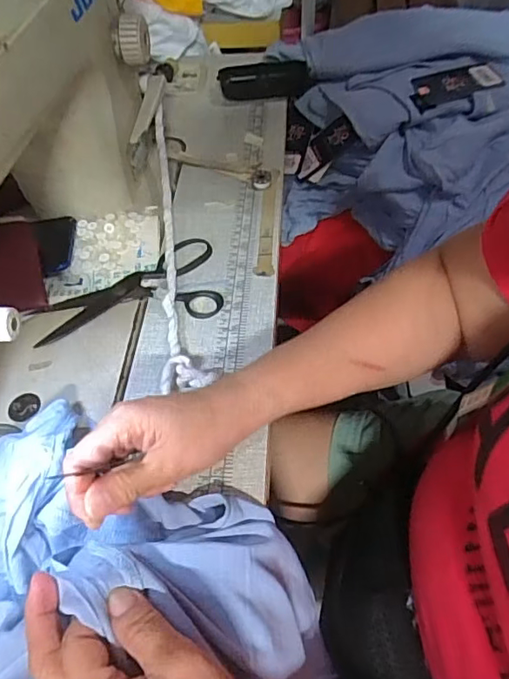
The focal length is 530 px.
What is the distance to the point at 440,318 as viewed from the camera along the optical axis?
0.38 metres

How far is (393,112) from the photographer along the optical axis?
2.144 feet

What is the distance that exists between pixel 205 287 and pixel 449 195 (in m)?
0.32

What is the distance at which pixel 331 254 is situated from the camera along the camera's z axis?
704mm

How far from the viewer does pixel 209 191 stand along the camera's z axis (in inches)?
21.97

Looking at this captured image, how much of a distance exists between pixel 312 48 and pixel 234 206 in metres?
0.35

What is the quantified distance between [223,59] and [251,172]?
0.31m

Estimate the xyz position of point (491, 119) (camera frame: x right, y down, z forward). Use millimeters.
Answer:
(287, -267, 647)

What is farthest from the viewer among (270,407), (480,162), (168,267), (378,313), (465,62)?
(465,62)

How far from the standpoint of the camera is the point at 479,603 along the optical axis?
0.31 m

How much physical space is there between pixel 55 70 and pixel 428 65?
1.619 feet

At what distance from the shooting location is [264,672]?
0.963 feet

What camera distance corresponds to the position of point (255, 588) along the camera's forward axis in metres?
0.31

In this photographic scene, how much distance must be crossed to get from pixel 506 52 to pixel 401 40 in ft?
0.46

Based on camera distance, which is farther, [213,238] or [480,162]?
[480,162]

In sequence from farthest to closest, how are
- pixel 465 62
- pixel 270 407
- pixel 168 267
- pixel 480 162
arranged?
pixel 465 62 → pixel 480 162 → pixel 168 267 → pixel 270 407

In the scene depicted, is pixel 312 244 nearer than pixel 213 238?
No

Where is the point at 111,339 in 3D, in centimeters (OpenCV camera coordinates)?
(-12.1, 0.0, 44.6)

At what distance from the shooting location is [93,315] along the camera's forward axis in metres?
0.46

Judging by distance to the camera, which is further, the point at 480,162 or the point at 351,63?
the point at 351,63

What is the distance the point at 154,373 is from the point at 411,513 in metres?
0.22

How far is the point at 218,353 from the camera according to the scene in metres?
0.43

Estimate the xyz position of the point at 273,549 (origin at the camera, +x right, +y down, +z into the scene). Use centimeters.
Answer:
(1.2, 13.0, 33.2)
